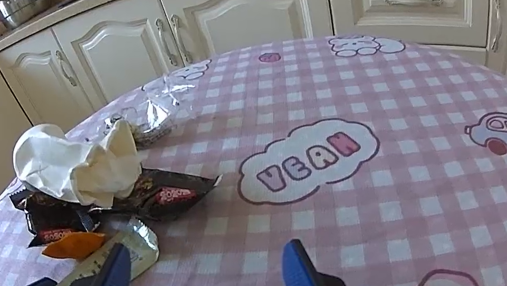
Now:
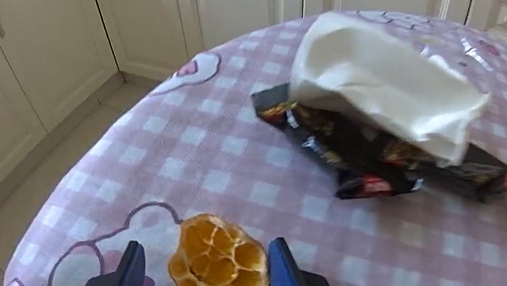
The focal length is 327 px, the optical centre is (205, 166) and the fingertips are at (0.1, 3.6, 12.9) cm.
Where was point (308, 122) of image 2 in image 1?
[43, 203]
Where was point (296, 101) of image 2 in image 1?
[32, 192]
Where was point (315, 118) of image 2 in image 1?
[46, 199]
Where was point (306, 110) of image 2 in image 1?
[41, 195]
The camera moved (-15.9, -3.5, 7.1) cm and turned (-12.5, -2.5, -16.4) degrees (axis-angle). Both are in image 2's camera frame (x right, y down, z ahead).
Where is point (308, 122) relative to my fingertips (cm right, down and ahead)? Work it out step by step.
Same point in image 1: (43, 203)
Lens distortion: too large to triangulate
Depth by eye ≈ 14.6 cm
Right of the camera ≈ 4.8 cm
Down from the camera ≈ -2.1 cm
Offset = (right, down, depth) - fingertips = (4.8, -2.1, 14.6) - (0.1, 3.6, 12.9) = (4.7, -5.7, 1.7) cm
Would closing now pinch that exact spot? no
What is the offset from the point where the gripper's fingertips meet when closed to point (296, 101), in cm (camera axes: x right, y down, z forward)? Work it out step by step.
Same point in image 1: (32, 192)
Lens distortion: too large to triangulate
Depth by eye ≈ 15.1 cm
Right of the camera ≈ 4.4 cm
Down from the camera ≈ -3.1 cm
Offset = (right, down, depth) - fingertips = (4.4, -3.1, 15.1) - (0.1, 3.6, 12.9) = (4.3, -6.7, 2.2) cm
Would closing now pinch that exact spot? no
